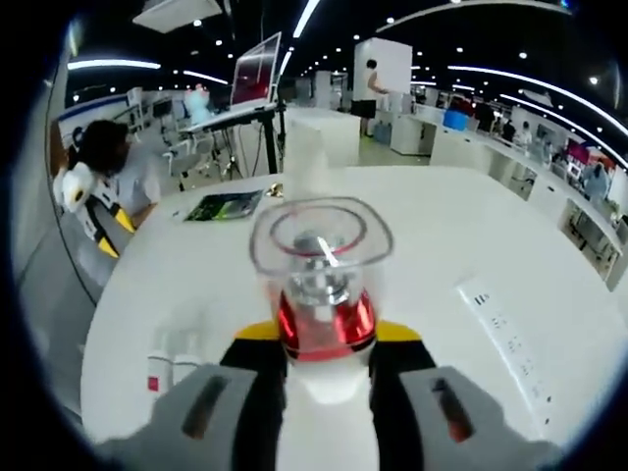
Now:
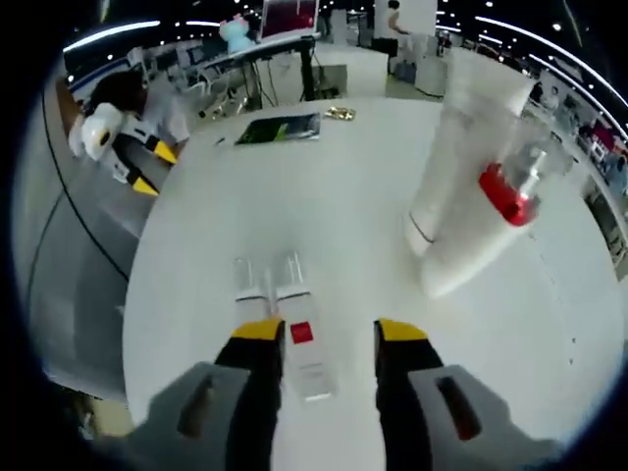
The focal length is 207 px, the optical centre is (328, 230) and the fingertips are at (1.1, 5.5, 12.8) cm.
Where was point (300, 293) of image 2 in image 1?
[188, 363]
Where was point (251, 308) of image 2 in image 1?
[157, 367]
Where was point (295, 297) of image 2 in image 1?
[185, 365]
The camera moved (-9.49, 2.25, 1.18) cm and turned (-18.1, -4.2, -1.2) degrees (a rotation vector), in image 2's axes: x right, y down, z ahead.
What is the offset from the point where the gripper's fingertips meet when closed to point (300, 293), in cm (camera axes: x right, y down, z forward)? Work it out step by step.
Same point in image 1: (188, 363)
Lens distortion: too large to triangulate
Depth ≈ 15.0 cm
Right of the camera ≈ -2.1 cm
Down from the camera ≈ 4.8 cm
Offset = (right, down, depth) − fingertips = (-2.1, 4.8, 15.0) − (1.1, 5.5, 12.8) = (-3.2, -0.7, 2.2) cm
Between the fingers? no
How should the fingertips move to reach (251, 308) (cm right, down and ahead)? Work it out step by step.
Same point in image 1: (157, 367)
Lens distortion: too large to triangulate
Depth ≈ 14.3 cm
Right of the camera ≈ -5.9 cm
Down from the camera ≈ 6.1 cm
Offset = (right, down, depth) − fingertips = (-5.9, 6.1, 14.3) − (1.1, 5.5, 12.8) = (-7.0, 0.6, 1.5) cm
Between the fingers? no
